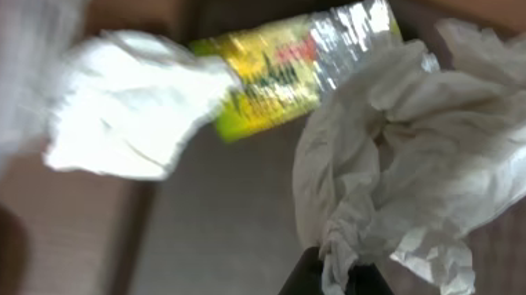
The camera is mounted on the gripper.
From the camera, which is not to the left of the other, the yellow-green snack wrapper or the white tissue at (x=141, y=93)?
the yellow-green snack wrapper
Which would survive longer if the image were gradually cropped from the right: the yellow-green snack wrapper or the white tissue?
the white tissue
